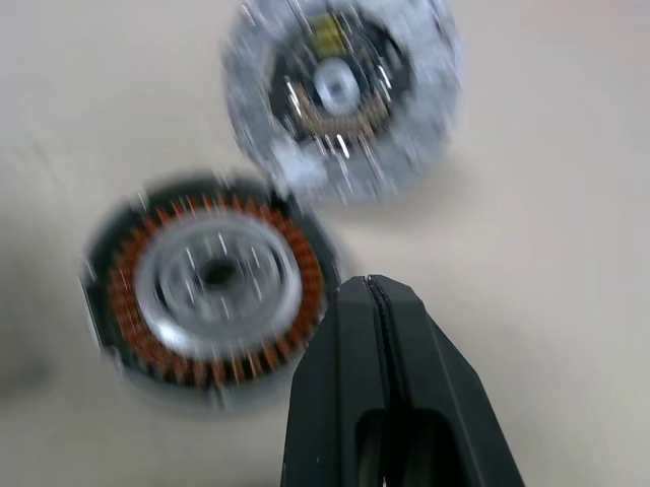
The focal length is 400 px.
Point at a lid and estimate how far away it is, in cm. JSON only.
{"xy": [343, 86], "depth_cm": 15.9}
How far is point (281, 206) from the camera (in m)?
0.171
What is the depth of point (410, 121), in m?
0.155
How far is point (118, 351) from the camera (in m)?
0.132
